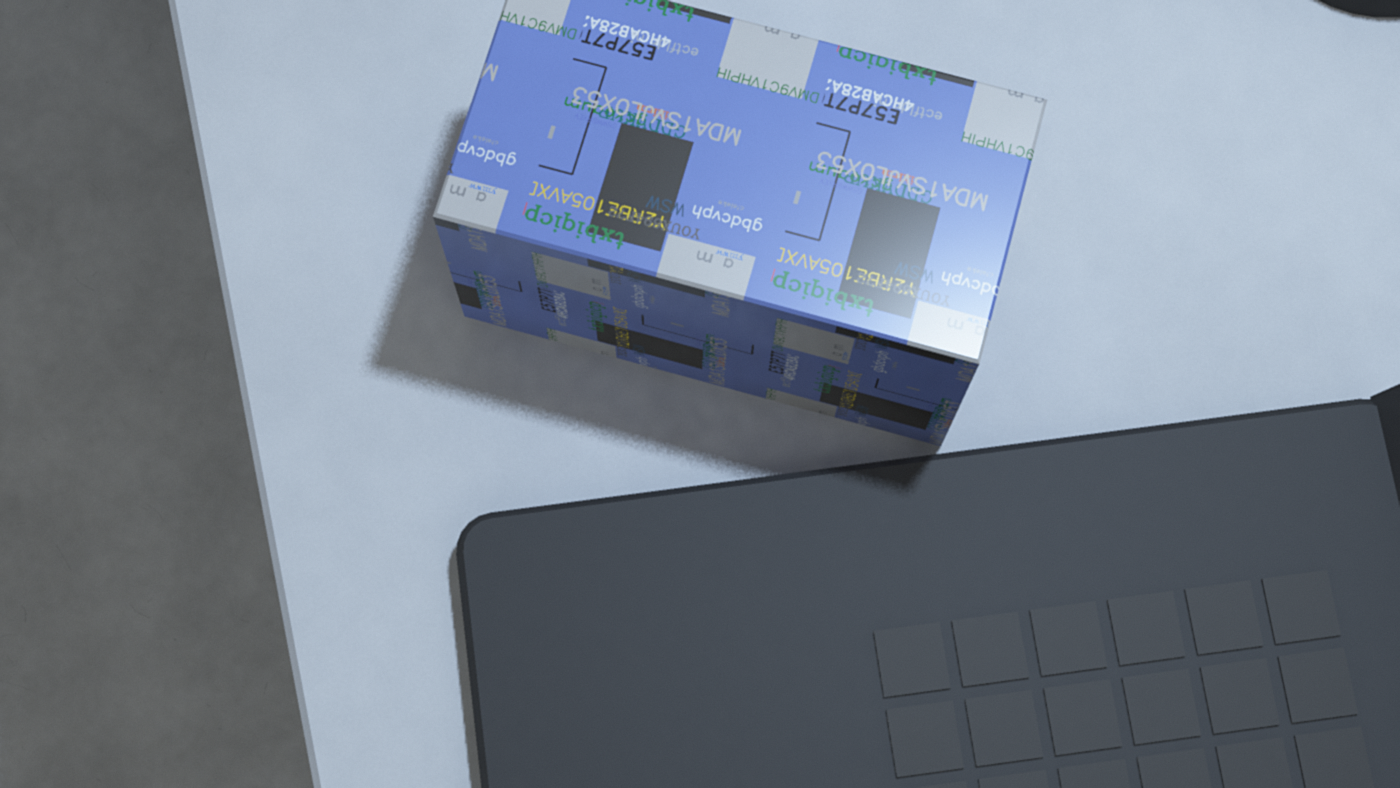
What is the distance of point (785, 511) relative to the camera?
0.531 m

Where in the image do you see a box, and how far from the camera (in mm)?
[738,206], 485 mm

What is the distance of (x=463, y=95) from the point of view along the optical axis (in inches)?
22.54

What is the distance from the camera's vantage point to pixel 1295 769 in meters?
0.515

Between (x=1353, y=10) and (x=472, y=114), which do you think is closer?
(x=472, y=114)

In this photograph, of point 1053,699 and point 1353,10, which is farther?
point 1353,10

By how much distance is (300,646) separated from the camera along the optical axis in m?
0.533

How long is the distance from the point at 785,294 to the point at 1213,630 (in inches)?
5.42

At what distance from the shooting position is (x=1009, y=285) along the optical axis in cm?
55.9

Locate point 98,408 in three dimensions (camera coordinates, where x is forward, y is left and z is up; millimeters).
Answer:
(1254, 346, -8)

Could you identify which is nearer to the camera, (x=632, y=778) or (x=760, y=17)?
(x=632, y=778)

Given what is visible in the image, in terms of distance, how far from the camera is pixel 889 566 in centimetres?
52.7

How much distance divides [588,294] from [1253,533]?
0.172 metres

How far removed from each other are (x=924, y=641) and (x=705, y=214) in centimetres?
11.8

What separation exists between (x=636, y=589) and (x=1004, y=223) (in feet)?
0.412

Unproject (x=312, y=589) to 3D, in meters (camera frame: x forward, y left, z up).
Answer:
(0.537, 0.095, -0.048)

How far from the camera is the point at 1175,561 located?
52.8 centimetres

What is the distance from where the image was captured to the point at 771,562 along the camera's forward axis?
52.7cm
